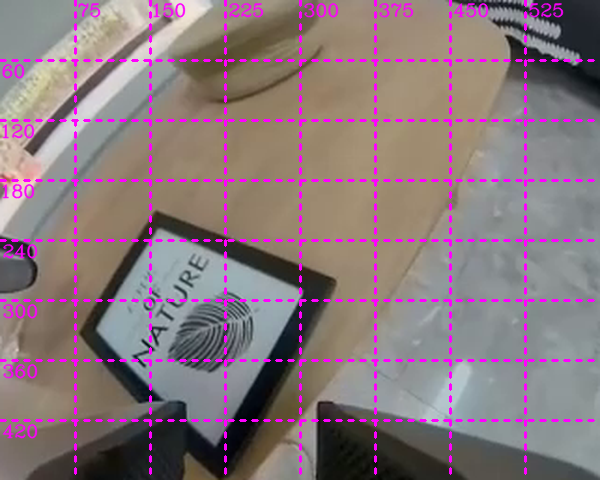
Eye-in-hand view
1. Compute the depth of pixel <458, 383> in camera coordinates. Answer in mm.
I'd say 552 mm.
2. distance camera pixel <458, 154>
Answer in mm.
Around 238 mm.
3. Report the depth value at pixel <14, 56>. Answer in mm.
Close to 608 mm.
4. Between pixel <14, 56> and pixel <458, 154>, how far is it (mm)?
Straight line: 1323 mm.
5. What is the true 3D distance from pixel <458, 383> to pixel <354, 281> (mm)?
I'd say 545 mm.
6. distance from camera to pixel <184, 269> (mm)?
Close to 233 mm.
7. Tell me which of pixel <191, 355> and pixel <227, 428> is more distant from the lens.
Pixel <191, 355> is further.
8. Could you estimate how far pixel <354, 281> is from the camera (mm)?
That's 203 mm.
